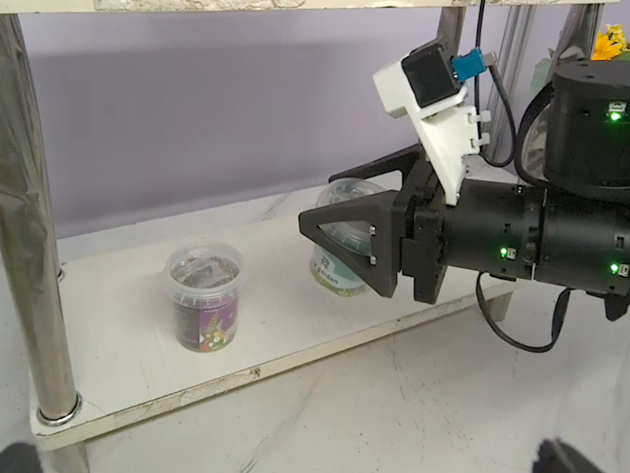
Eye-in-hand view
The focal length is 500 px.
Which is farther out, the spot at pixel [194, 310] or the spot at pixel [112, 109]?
The spot at pixel [112, 109]
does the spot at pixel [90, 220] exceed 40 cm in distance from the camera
Yes
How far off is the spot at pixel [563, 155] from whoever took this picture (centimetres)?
28 cm
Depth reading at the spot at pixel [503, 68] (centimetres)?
94 cm
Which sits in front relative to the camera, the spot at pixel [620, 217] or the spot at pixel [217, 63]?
The spot at pixel [620, 217]
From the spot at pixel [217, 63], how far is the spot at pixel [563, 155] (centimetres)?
52 cm
